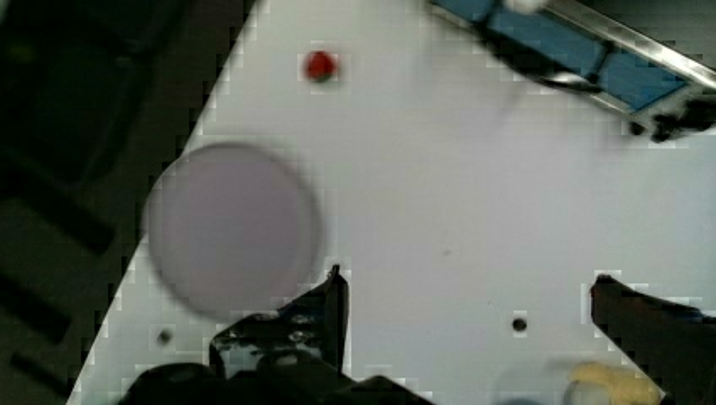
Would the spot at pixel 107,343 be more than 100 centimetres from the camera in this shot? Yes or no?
No
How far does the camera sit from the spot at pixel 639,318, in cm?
About 14.4 centimetres
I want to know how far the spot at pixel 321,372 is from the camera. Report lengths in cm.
About 9.8 centimetres
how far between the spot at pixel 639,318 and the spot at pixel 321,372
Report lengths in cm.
About 9.6 centimetres
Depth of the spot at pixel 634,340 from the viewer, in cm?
About 14.7 centimetres
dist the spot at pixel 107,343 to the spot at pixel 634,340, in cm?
About 51.8 centimetres
